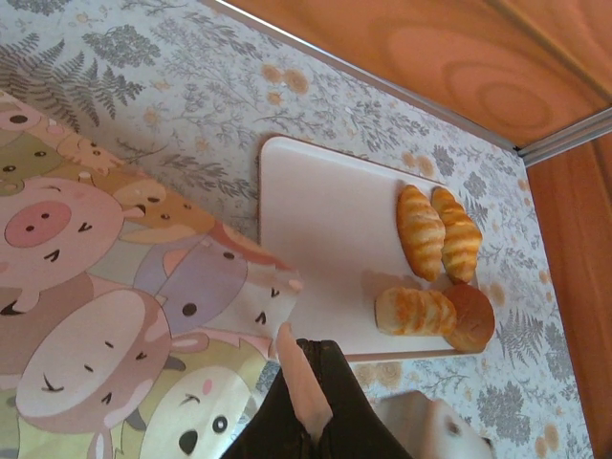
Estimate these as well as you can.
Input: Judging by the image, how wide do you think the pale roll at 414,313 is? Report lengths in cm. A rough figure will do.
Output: Just about 6cm.
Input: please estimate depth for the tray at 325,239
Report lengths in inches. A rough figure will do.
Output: I'd estimate 18in.
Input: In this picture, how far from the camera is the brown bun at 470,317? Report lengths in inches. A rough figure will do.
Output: It's roughly 20in from the lens.
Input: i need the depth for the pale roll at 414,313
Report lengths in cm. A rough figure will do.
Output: The depth is 44cm.
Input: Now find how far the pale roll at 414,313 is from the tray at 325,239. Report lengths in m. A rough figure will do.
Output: I get 0.14m.
